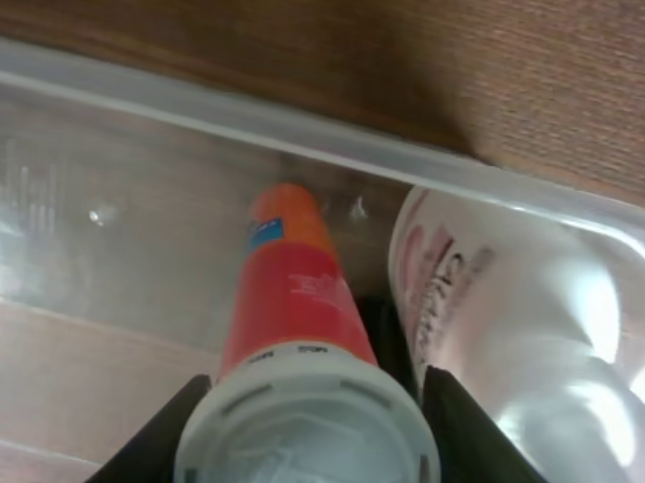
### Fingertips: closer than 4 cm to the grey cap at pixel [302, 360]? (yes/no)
yes

